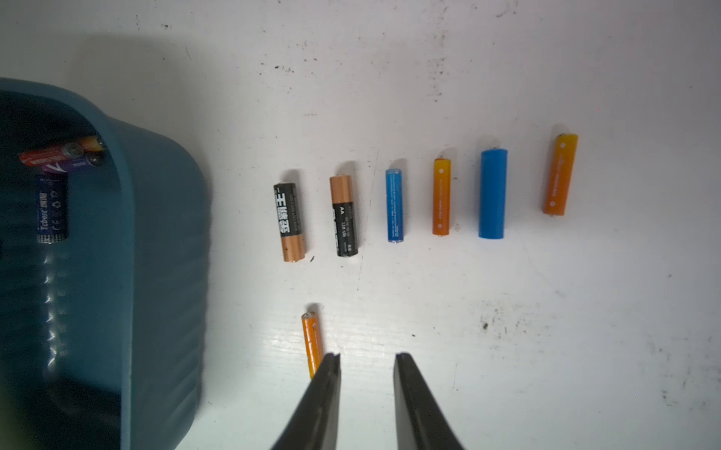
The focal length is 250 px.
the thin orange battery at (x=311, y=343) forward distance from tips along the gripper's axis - 5.9cm
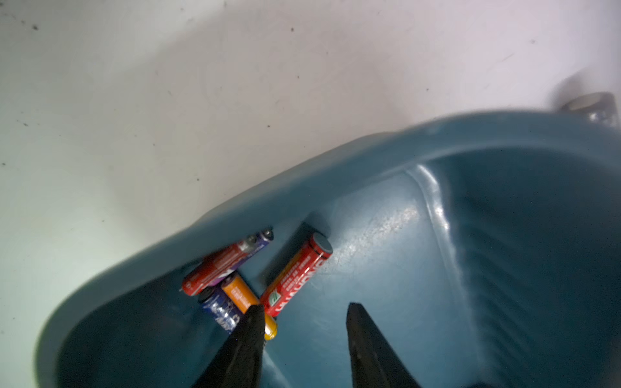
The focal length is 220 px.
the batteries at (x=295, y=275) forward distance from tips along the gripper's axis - 1.9cm
